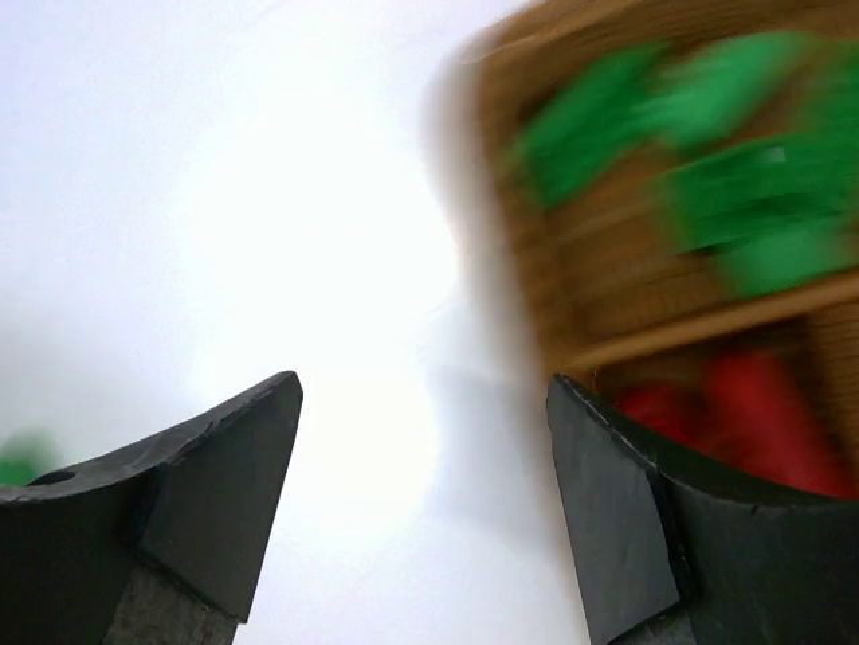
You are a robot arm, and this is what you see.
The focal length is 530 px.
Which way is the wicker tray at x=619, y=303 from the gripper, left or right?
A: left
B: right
B
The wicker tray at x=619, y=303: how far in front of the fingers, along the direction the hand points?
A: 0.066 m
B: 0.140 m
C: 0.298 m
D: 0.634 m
A
